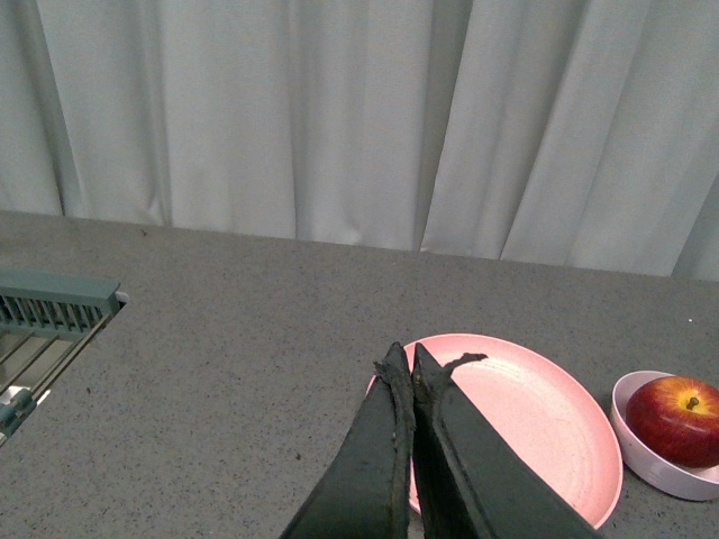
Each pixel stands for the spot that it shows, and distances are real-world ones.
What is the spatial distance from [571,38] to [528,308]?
1.116ft

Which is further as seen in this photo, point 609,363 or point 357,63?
point 357,63

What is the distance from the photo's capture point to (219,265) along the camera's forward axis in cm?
66.0

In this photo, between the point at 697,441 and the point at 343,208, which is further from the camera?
the point at 343,208

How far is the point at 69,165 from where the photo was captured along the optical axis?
723mm

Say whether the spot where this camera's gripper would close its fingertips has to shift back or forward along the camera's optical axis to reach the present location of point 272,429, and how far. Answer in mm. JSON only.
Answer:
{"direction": "forward", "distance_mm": 320}

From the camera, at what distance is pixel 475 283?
650mm

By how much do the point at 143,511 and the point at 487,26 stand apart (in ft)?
1.985

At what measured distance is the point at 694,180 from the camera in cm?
61.2

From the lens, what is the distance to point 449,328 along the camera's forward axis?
559 mm

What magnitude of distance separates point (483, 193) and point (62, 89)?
62.0 centimetres

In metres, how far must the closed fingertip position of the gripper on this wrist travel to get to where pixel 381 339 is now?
0.439

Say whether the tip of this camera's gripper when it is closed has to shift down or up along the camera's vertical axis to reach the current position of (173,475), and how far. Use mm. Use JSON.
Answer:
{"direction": "down", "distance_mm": 152}

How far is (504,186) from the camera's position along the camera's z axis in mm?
650

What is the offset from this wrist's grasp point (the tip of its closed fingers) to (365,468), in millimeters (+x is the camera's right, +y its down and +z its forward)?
(-9, 9, -37)

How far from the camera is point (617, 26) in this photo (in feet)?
1.684

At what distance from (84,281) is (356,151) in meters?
0.415

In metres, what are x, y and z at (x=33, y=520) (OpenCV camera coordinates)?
(-0.253, 0.190, 0.346)

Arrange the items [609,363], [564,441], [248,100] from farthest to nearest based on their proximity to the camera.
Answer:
[248,100]
[609,363]
[564,441]

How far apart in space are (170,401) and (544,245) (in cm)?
55.7

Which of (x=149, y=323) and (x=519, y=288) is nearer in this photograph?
(x=149, y=323)

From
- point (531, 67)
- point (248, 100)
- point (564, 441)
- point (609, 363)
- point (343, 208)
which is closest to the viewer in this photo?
point (564, 441)

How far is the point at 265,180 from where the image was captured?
0.684m

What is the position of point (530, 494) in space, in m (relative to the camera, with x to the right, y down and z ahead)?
(0.023, 0.030, 0.060)

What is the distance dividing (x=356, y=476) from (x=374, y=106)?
1.957ft

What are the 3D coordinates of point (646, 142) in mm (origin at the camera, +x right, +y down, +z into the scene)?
(381, -177, 587)

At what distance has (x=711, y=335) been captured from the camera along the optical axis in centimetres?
58.1
